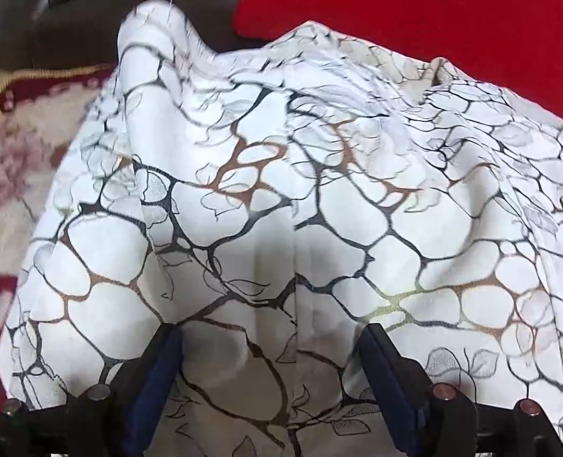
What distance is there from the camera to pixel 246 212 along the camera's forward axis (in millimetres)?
128

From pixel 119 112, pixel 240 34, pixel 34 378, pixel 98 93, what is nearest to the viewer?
pixel 34 378

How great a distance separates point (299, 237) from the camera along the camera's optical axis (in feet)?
0.402

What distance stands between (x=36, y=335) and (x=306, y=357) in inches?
4.23

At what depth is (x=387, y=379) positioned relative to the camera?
83mm

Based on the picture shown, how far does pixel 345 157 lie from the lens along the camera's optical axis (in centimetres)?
14.1

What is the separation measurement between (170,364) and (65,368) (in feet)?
0.154

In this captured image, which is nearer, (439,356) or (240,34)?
(439,356)

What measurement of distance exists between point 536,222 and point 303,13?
17.87 inches

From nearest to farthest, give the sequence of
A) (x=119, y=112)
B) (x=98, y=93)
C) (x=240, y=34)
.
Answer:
(x=119, y=112) → (x=98, y=93) → (x=240, y=34)

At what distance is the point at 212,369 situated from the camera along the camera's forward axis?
0.103m

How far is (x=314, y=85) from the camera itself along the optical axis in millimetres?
166

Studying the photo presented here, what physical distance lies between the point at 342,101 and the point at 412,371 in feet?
0.447

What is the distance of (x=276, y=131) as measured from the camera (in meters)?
0.146

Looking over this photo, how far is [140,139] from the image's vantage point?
0.127 metres

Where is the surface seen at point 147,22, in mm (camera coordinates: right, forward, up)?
(-73, 141, 118)

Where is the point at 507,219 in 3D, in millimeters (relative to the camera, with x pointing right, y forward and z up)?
(105, 121, 6)

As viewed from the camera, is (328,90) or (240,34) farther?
(240,34)

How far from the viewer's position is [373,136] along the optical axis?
0.150 meters

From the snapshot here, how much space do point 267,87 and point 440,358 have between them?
0.506 feet

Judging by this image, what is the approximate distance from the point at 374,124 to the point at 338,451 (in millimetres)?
148

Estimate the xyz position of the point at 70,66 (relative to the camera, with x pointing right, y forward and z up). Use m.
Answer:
(-0.382, 0.439, 0.308)

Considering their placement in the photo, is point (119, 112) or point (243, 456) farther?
point (119, 112)
